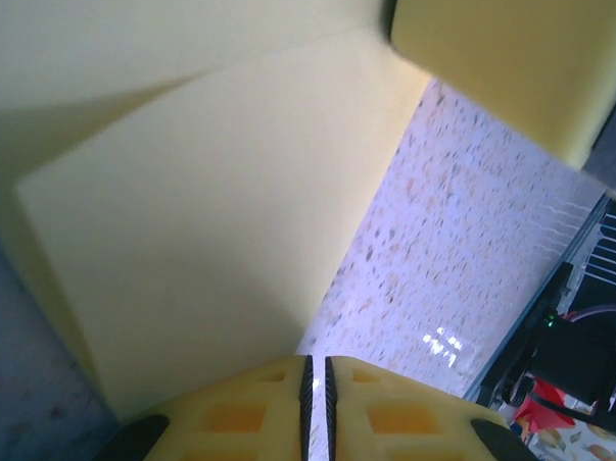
**Question:** Give me the range from the camera to the blurred yellow block seen at (498, 57). Measure in cm.
**Answer:** about 6 centimetres

**Question:** Give me the range from the camera to the paper seen at (190, 218). Measure in cm.
**Answer:** about 6 centimetres

**Question:** Give me the range from the camera to the point at (249, 398). Measure in cm.
**Answer:** about 7 centimetres

**Question:** Give me the range from the camera to the point at (532, 373). Measure in cm.
**Answer:** about 36 centimetres

**Question:** Give me the range from the camera to the point at (70, 55). Measure in cm.
**Answer:** about 4 centimetres

